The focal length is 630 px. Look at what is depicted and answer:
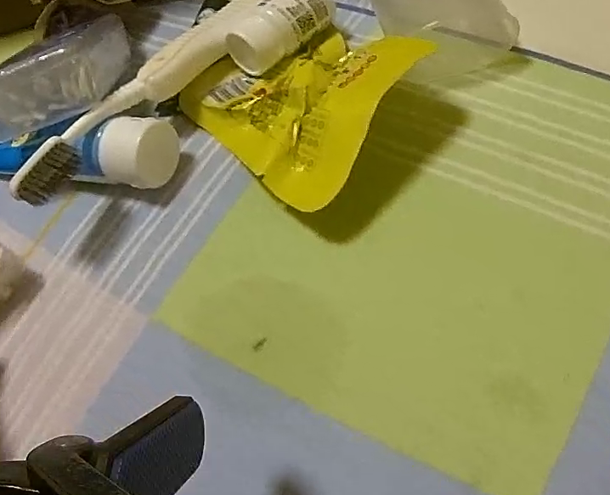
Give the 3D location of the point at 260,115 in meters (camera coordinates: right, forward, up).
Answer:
(-0.019, 0.258, 0.054)

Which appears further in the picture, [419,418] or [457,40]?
[457,40]

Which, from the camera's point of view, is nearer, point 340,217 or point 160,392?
point 160,392

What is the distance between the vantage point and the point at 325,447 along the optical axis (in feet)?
0.622

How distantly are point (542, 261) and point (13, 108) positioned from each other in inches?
8.52

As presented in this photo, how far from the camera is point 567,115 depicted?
23.7cm

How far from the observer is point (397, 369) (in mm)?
198

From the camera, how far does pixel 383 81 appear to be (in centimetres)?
21.7

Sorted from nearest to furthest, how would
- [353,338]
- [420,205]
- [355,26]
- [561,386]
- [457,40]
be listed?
[561,386] < [353,338] < [420,205] < [457,40] < [355,26]

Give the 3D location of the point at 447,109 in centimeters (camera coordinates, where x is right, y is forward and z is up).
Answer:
(5.7, 25.1, 5.6)

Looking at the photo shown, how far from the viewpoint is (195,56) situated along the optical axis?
26.5cm

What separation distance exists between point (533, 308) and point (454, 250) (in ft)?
0.115

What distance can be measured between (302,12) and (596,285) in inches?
6.57

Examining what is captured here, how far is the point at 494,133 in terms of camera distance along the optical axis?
0.241 meters

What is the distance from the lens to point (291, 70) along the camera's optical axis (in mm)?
262

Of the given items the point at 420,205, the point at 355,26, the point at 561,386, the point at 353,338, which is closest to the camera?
the point at 561,386

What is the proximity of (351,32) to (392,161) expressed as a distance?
8.3cm

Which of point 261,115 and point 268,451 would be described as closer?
point 268,451

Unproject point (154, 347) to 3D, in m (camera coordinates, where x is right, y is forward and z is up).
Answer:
(-0.054, 0.220, -0.035)

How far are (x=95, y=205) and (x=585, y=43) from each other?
22.6 cm

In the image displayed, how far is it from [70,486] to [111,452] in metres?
0.017

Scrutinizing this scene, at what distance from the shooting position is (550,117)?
9.39 inches

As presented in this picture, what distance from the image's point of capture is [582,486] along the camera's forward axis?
0.165 m
